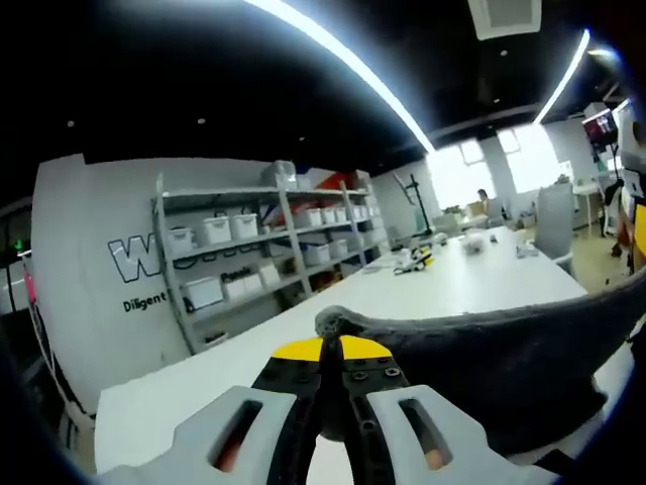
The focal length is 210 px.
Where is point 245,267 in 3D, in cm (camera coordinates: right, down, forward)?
(-107.4, 33.7, 270.2)

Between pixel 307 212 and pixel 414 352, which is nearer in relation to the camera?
pixel 414 352

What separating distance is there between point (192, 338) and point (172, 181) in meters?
1.864

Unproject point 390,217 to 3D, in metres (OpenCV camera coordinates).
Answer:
(1.819, -0.690, 5.917)

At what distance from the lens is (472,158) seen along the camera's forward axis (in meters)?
4.394

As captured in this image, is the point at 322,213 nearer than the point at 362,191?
Yes

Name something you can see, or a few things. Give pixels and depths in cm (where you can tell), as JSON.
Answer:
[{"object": "white table", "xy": [444, 288], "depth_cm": 70.4}, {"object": "dark grey towel", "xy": [495, 375]}]

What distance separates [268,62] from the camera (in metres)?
1.445

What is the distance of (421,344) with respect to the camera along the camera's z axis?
0.369 ft

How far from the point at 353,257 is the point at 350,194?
1299 mm

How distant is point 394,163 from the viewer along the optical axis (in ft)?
18.198

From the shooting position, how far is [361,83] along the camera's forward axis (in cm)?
217.7

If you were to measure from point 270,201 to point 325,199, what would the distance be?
1.328 metres

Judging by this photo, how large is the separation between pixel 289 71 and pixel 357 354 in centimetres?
242.3

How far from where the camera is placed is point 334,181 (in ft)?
15.980

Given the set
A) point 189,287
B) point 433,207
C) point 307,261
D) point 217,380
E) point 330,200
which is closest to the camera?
point 217,380

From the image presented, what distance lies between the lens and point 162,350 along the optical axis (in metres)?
1.553

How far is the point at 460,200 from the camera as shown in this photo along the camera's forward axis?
15.761ft
